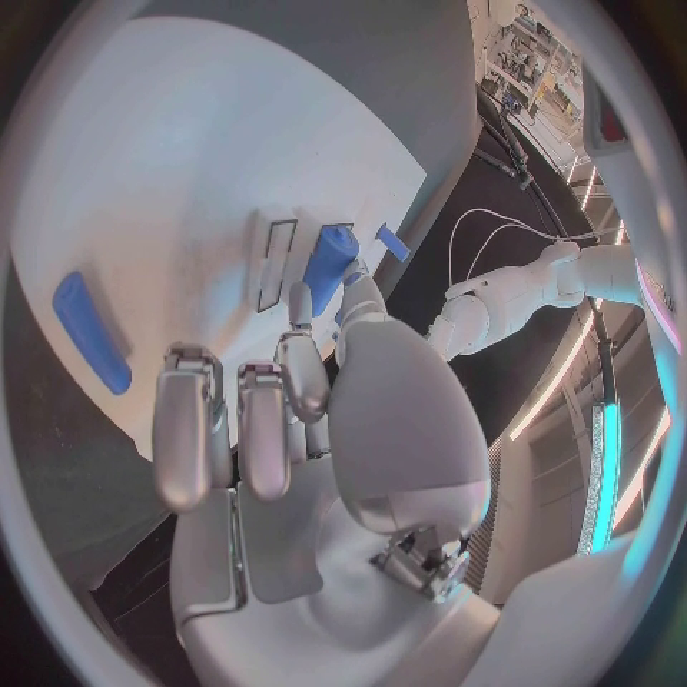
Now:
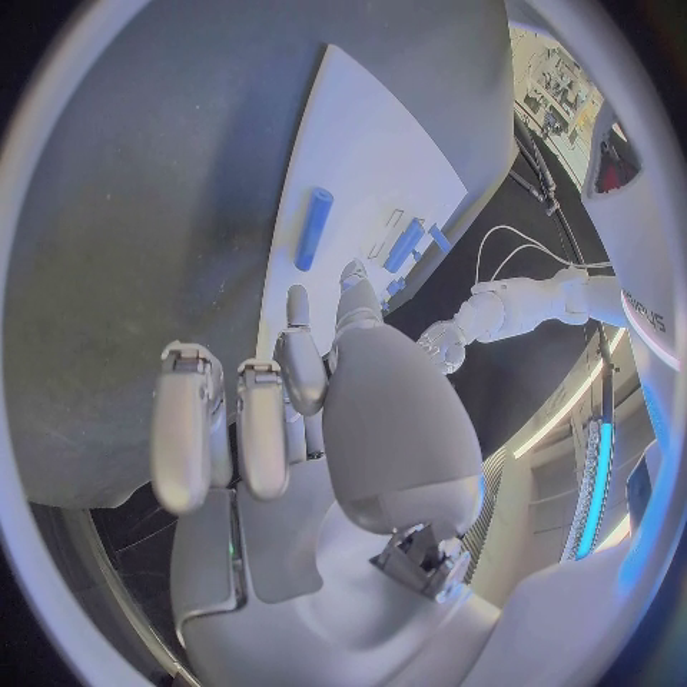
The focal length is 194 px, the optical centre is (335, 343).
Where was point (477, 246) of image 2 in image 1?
[446, 240]
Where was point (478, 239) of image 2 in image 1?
[447, 231]
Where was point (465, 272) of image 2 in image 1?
[437, 271]
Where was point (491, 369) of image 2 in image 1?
[477, 367]
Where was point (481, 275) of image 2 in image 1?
[455, 274]
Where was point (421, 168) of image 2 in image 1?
[325, 142]
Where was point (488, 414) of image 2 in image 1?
[480, 413]
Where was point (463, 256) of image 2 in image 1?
[432, 254]
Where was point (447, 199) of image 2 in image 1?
[397, 190]
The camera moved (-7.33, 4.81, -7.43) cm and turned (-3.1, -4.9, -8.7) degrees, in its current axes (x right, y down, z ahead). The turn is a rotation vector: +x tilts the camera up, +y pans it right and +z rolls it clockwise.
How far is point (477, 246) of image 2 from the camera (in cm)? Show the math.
Match in image 1: (446, 240)
Lens distortion: too large to triangulate
Depth by eye ≈ 59.7 cm
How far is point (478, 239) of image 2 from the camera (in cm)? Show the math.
Match in image 1: (447, 231)
Lens distortion: too large to triangulate
Depth by eye ≈ 58.7 cm
